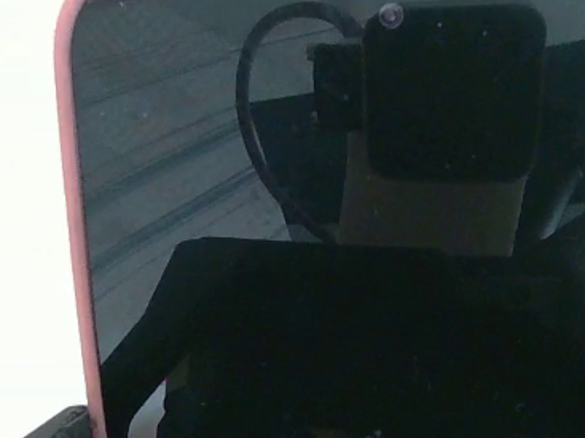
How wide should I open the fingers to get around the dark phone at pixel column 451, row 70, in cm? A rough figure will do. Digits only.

2

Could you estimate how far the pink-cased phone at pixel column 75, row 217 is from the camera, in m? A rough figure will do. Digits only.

0.08

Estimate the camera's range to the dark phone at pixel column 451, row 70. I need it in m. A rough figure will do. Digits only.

0.07

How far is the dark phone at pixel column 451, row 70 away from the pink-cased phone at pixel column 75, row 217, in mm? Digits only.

52

